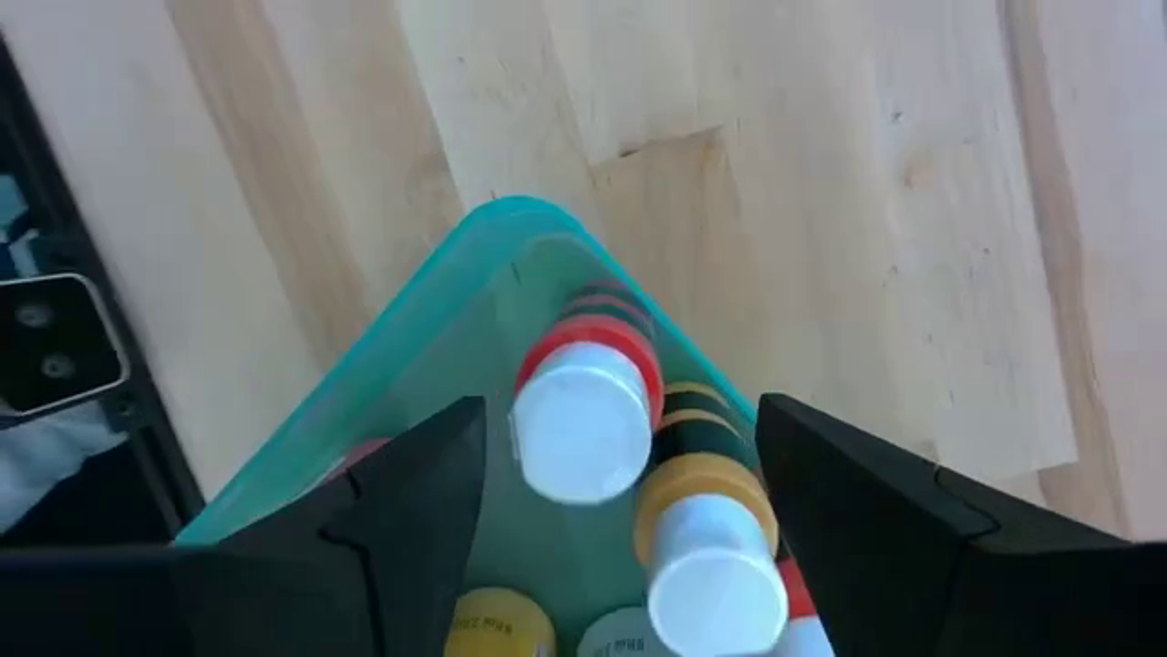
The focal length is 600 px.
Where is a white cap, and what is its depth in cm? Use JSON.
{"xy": [580, 422], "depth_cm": 10.9}
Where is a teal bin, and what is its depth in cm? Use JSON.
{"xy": [440, 353], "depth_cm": 21.7}
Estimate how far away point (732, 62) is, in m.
0.19
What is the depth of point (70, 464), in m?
0.24
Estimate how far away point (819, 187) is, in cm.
19.2
